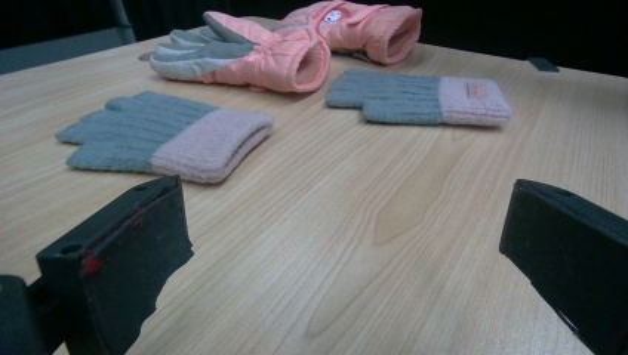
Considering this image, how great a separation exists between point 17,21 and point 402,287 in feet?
5.803

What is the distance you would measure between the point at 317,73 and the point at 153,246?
281mm

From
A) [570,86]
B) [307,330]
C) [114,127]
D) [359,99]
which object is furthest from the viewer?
[570,86]

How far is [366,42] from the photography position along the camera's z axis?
0.371 m

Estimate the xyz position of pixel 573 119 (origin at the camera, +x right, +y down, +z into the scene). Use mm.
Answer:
(225, -51, 276)

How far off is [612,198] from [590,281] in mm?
180

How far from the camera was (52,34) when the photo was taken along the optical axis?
1350mm

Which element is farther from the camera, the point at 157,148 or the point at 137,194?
the point at 157,148

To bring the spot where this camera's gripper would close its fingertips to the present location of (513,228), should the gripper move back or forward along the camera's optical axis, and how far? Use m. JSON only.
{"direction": "back", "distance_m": 0.026}

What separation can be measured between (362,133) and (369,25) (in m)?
0.177

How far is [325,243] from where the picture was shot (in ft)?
0.549

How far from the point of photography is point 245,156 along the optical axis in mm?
233

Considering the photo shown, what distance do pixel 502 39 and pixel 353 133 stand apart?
0.333 m

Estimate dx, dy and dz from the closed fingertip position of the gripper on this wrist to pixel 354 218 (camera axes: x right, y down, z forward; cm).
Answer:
(1.3, 1.5, 6.9)

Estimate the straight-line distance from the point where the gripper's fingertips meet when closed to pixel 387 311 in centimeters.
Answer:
5.9

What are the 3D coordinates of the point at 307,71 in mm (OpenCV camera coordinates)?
(-7, -104, 316)

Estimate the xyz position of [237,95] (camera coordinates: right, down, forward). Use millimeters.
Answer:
(-76, -82, 320)

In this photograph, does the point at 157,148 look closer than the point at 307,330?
No

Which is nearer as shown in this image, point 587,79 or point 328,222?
point 328,222

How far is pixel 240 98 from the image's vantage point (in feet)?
1.029

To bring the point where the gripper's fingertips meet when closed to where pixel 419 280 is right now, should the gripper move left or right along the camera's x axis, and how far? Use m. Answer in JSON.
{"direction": "right", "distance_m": 0.040}

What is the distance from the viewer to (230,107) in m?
0.298

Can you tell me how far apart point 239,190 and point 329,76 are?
210mm

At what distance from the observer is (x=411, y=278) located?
15.0cm

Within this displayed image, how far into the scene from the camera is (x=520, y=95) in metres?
0.315

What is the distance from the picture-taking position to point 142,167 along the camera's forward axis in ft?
0.699

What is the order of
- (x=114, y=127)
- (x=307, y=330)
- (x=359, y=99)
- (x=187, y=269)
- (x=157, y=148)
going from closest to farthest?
1. (x=307, y=330)
2. (x=187, y=269)
3. (x=157, y=148)
4. (x=114, y=127)
5. (x=359, y=99)
